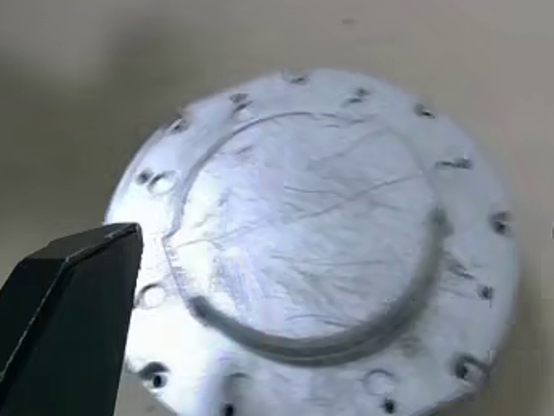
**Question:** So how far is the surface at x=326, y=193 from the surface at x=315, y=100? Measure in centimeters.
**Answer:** Roughly 2.6 centimeters in a straight line.

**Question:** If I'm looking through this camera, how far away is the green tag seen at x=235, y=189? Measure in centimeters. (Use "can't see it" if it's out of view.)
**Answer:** can't see it

